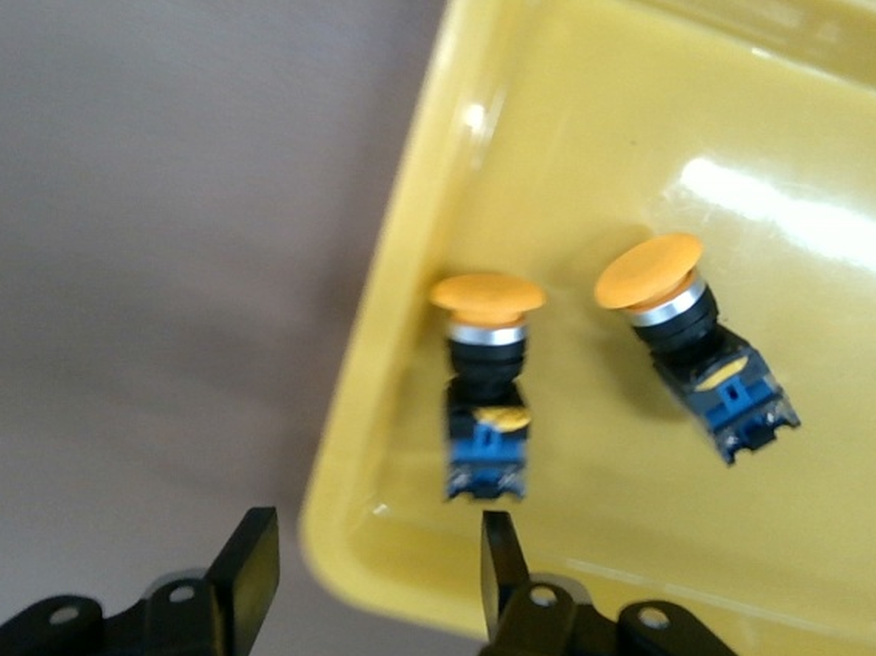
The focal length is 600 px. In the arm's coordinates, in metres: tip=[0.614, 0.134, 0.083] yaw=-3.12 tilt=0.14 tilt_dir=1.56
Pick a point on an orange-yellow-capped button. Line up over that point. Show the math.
Orange-yellow-capped button: at (485, 300)
Where the gripper would land: (393, 420)
Gap right in the picture: about 0.033 m
Gap up in the picture: about 0.055 m
Picture right, in the arm's axes = (cos(yaw), sin(yaw)) = (cos(-3.12), sin(-3.12)) = (-1.000, -0.022)
Picture up, in the arm's axes = (-sin(yaw), cos(yaw)) = (0.022, -1.000)
Move = gap right * picture right + gap up * picture up = 0.033 * (-1.000, -0.022) + 0.055 * (0.022, -1.000) = (-0.032, -0.056) m
Goal = tip + move = (0.614, 0.134) + (-0.032, -0.056) = (0.582, 0.078) m
Distance to move = sqrt((-0.032)^2 + (-0.056)^2) = 0.064 m
Lined up before the move (within 0.02 m)? 0.064 >= 0.02, so no
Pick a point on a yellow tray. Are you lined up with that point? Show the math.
Yellow tray: at (619, 96)
Where the gripper would land: (393, 420)
Gap right in the picture: about 0.083 m
Gap up in the picture: about 0.122 m
Picture right, in the arm's axes = (cos(yaw), sin(yaw)) = (cos(-3.12), sin(-3.12)) = (-1.000, -0.022)
Picture up, in the arm's axes = (-sin(yaw), cos(yaw)) = (0.022, -1.000)
Move = gap right * picture right + gap up * picture up = 0.083 * (-1.000, -0.022) + 0.122 * (0.022, -1.000) = (-0.080, -0.124) m
Goal = tip + move = (0.614, 0.134) + (-0.080, -0.124) = (0.534, 0.010) m
Distance to move = sqrt((-0.080)^2 + (-0.124)^2) = 0.148 m
Lined up (within 0.02 m)? 0.148 >= 0.02, so no
